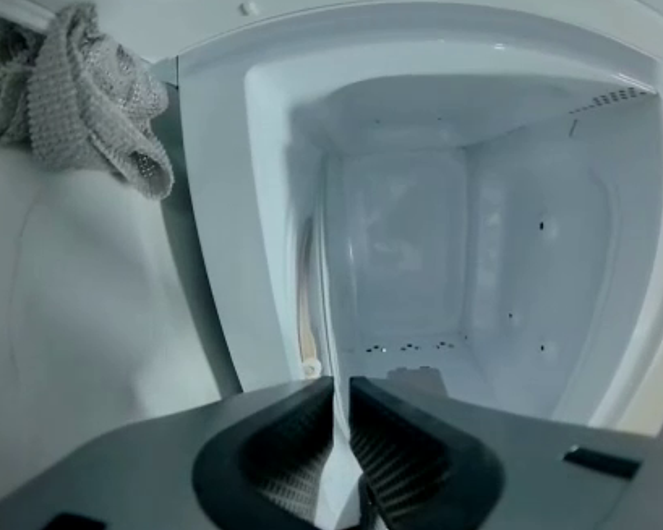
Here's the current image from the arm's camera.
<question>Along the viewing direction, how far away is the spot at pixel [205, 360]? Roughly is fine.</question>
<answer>roughly 4in</answer>
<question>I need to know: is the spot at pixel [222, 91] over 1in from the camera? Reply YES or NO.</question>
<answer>YES</answer>
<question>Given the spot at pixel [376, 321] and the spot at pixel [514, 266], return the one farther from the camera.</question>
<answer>the spot at pixel [376, 321]</answer>
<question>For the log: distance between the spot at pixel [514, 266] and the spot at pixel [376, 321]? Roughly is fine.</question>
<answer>roughly 8in</answer>
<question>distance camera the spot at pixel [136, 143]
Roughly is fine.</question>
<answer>roughly 2in</answer>
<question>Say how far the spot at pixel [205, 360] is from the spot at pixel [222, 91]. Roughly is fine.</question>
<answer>roughly 5in</answer>
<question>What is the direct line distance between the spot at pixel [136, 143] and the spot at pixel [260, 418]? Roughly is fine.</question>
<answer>roughly 4in</answer>
